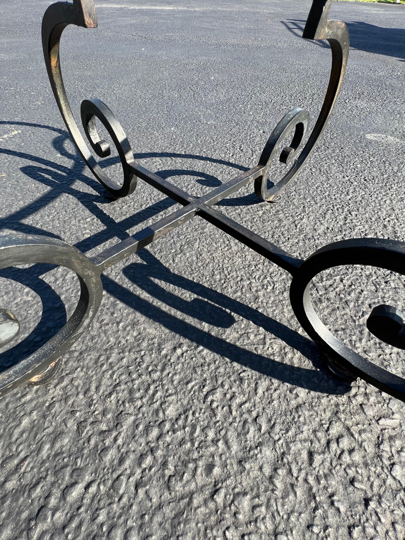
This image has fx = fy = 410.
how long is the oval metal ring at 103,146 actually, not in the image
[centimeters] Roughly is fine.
21 centimetres

